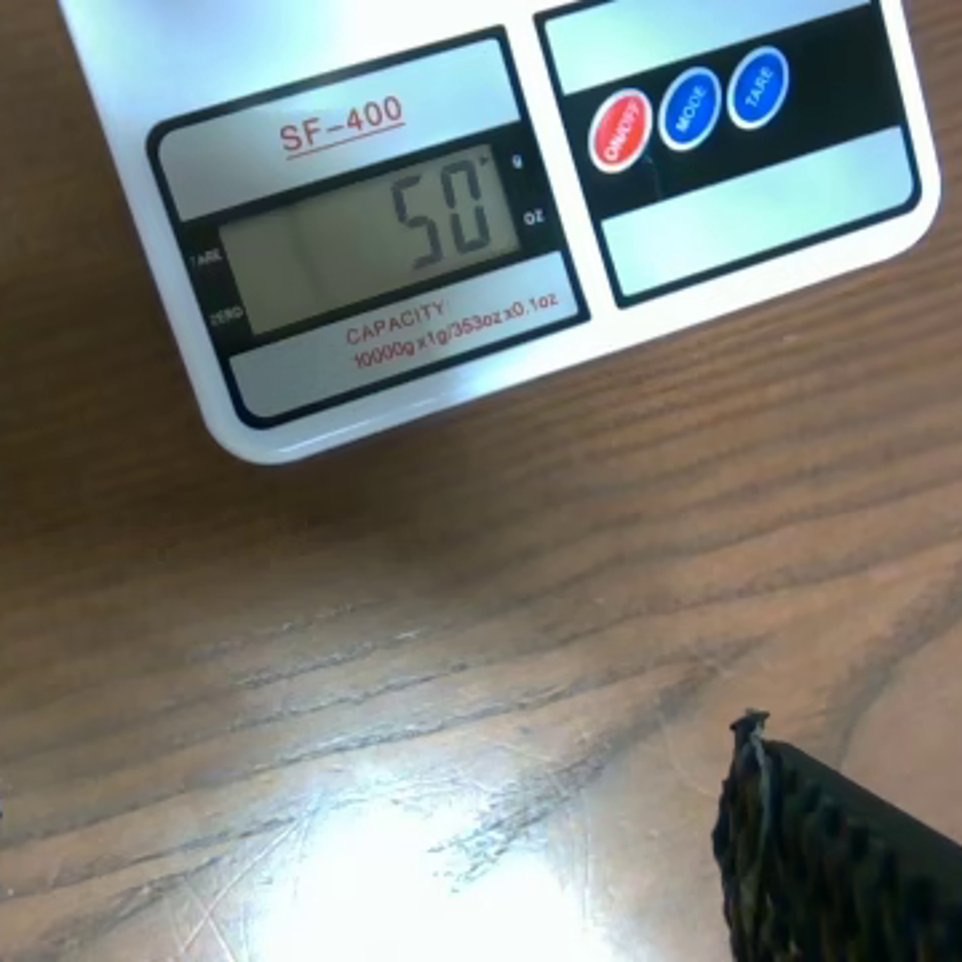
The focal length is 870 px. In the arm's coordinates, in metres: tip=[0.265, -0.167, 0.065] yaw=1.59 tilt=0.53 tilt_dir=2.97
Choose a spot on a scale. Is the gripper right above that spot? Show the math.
Scale: at (458, 191)
Going straight down, the gripper lands at: (313, 683)
Gap right in the image ≈ 0.024 m
Gap up in the image ≈ 0.090 m
Image right, in the arm's axes = (cos(yaw), sin(yaw)) = (cos(1.59), sin(1.59)) = (-0.019, 1.000)
Image up, in the arm's axes = (-sin(yaw), cos(yaw)) = (-1.000, -0.019)
Move = gap right × image right + gap up × image up = 0.024 × (-0.019, 1.000) + 0.090 × (-1.000, -0.019) = (-0.090, 0.022) m
New position = tip + move = (0.265, -0.167) + (-0.090, 0.022) = (0.175, -0.145) m
Distance to move = √((-0.090)² + 0.022²) = 0.093 m
Lined up (within 0.02 m)? 0.093 ≥ 0.02, so no
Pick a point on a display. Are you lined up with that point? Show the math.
Display: at (412, 225)
Going straight down, the gripper lands at: (313, 683)
Gap right in the image ≈ 0.016 m
Gap up in the image ≈ 0.084 m
Image right, in the arm's axes = (cos(yaw), sin(yaw)) = (cos(1.59), sin(1.59)) = (-0.019, 1.000)
Image up, in the arm's axes = (-sin(yaw), cos(yaw)) = (-1.000, -0.019)
Move = gap right × image right + gap up × image up = 0.016 × (-0.019, 1.000) + 0.084 × (-1.000, -0.019) = (-0.084, 0.014) m
New position = tip + move = (0.265, -0.167) + (-0.084, 0.014) = (0.181, -0.153) m
Distance to move = √((-0.084)² + 0.014²) = 0.085 m
Lined up (within 0.02 m)? 0.085 ≥ 0.02, so no
